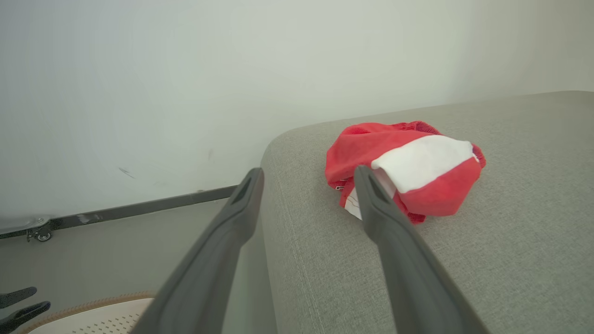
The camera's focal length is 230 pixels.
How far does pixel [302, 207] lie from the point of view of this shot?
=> It's roughly 12.6 inches from the lens.
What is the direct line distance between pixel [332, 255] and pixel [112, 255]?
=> About 30.4 inches apart.
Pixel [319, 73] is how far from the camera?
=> It's 27.1 inches away.
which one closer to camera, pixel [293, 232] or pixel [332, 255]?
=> That would be pixel [332, 255].
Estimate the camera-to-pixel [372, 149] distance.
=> Estimated at 8.5 inches.
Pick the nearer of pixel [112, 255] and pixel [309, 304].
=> The nearer one is pixel [309, 304].
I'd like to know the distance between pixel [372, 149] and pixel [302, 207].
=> Approximately 5.4 inches.
